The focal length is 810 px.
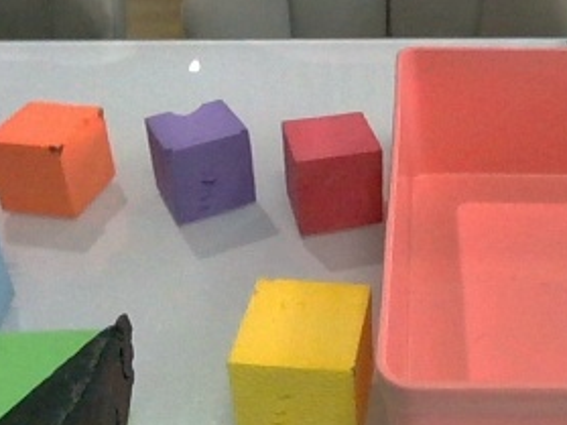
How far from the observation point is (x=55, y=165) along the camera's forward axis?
1.919ft

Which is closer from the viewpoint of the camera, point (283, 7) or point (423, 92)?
point (423, 92)

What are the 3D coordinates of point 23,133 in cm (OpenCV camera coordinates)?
(-18.5, -5.8, 59.7)

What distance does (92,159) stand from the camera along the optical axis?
0.62 meters

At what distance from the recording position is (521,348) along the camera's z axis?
1.521 feet

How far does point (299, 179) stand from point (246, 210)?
0.07m

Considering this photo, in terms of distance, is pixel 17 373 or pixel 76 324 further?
pixel 76 324

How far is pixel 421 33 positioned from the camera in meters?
1.03

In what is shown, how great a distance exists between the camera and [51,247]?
59.0 centimetres

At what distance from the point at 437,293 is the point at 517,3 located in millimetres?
555

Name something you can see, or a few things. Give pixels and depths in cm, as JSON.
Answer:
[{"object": "yellow cube", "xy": [303, 367], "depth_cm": 37.7}]

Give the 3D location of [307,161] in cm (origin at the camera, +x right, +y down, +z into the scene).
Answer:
(1.7, -3.4, 53.9)

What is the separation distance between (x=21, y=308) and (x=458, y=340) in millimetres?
275

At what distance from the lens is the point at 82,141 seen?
1.978 feet

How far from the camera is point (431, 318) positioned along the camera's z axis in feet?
1.61

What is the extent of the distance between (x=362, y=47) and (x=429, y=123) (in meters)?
0.26

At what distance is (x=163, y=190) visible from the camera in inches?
24.03

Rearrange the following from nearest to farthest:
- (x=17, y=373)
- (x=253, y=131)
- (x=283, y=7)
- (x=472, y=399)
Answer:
(x=472, y=399), (x=17, y=373), (x=253, y=131), (x=283, y=7)
